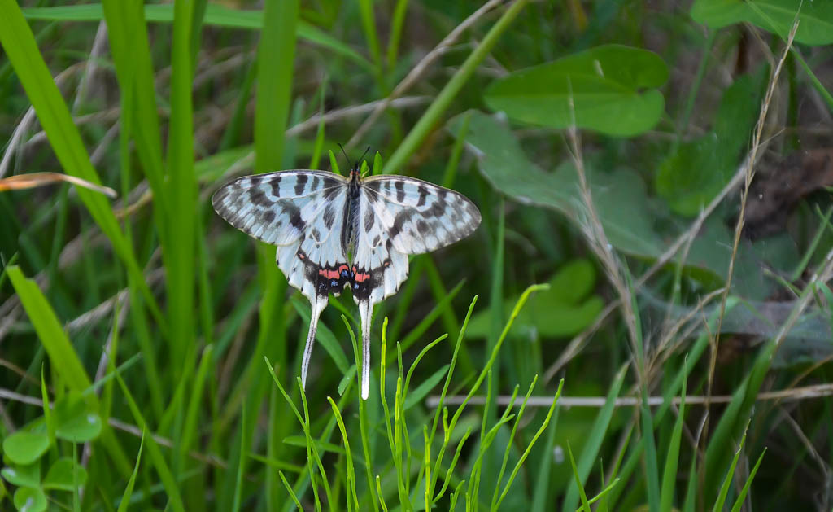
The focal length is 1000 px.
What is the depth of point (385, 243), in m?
0.204
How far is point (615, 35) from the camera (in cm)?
31.1
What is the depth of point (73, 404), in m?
0.228
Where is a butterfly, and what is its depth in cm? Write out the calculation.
Position in the image: (346, 234)
Endpoints: (214, 209), (469, 234)
Size in the image = sqrt((469 - 214)^2 + (234 - 209)^2) = 256 px
Real size ≈ 5.3 cm
Distance = focal length * real size / size in the image = 1000 * 5.3 / 256 = 20.7 cm
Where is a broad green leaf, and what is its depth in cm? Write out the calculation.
Position in the image: (564, 186)
Endpoints: (450, 127), (663, 242)
Size in the image = sqrt((663 - 450)^2 + (242 - 127)^2) = 242 px
Real size ≈ 6.8 cm
Distance = focal length * real size / size in the image = 1000 * 6.8 / 242 = 28.1 cm
